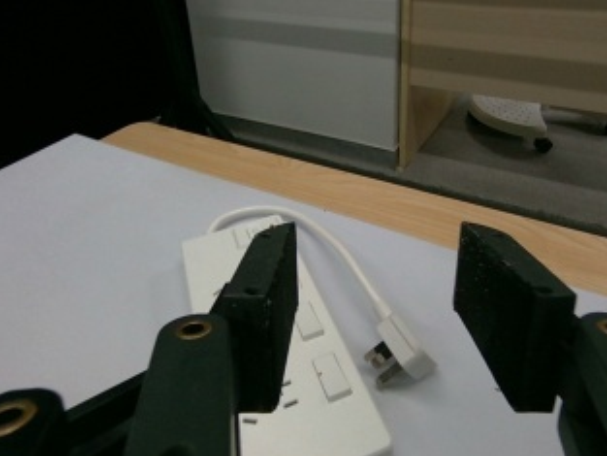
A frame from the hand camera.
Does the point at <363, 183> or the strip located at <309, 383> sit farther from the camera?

point at <363, 183>

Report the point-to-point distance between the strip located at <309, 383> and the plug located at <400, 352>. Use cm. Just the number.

5.5

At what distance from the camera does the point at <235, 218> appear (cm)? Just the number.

40.8

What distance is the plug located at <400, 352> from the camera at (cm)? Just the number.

24.2

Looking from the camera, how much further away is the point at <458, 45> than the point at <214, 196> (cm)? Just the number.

84.0

